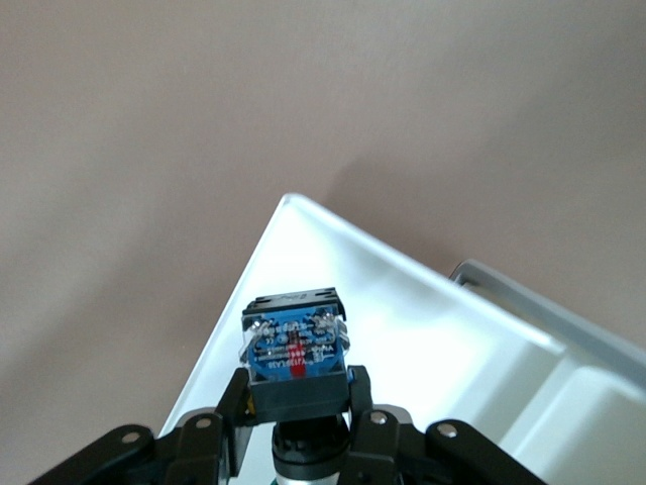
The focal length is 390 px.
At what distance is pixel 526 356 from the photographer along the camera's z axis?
0.954ft

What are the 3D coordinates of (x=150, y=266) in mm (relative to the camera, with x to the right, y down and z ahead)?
(-146, 18, 325)

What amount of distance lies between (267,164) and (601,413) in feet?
1.081

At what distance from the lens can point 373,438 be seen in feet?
0.350

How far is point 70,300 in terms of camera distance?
33.0cm

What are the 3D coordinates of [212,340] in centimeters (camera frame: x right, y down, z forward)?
(-7.2, 6.1, 24.9)

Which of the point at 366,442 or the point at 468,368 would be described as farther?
the point at 468,368

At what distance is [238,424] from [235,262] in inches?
8.11

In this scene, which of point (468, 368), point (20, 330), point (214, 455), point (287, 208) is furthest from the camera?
point (20, 330)

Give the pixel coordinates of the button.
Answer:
(295, 344)

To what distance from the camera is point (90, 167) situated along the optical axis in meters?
0.308

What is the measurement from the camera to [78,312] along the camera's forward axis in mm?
332

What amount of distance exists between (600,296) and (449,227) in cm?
15.2

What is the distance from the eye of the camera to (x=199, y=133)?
0.306m

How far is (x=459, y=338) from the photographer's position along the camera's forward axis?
27.9cm

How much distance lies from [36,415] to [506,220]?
1.475ft

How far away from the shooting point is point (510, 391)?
11.49 inches

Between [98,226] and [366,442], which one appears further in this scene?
[98,226]
